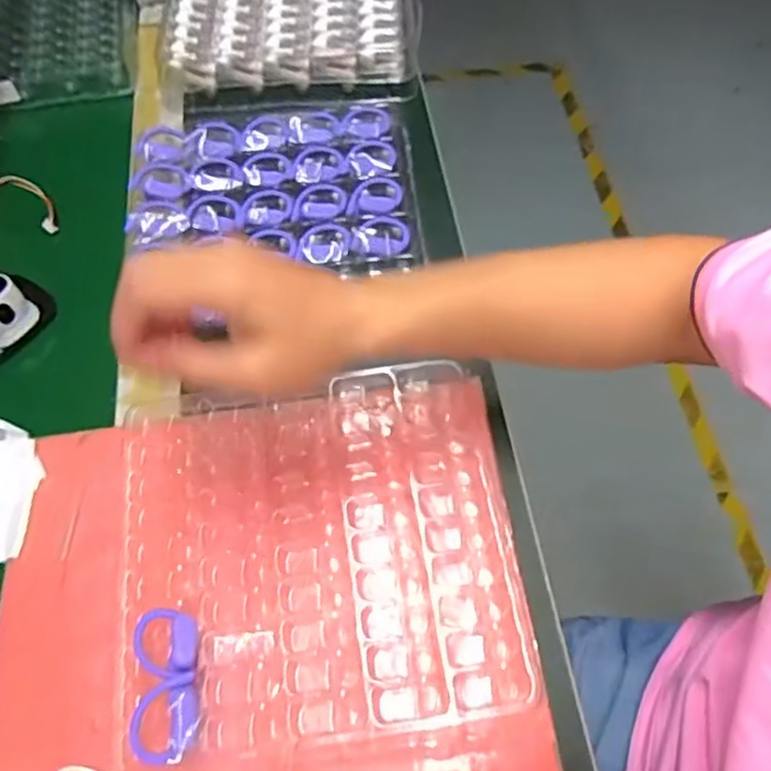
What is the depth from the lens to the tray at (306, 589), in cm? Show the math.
Edges: (124, 592), (514, 544)
Actual span across the line of sight ≈ 26.2 cm
Span in pixels = √((514 − 124)² + (592 − 544)²) = 393 px
Focal length ≈ 660 px
Depth = focal length × actual span ÷ span in pixels = 660 × 26.2 ÷ 393 = 44.0 cm
